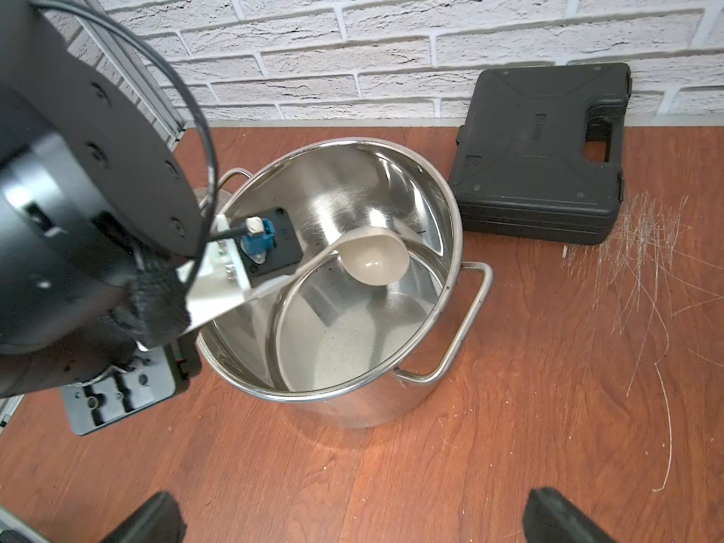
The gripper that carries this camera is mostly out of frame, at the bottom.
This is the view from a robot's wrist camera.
jaw tips to the round steel pot located at column 361, row 409 forward along the gripper's axis: 19.9 cm.
the round steel pot located at column 361, row 409 left-right offset relative to the gripper: 0.2 cm to the right.
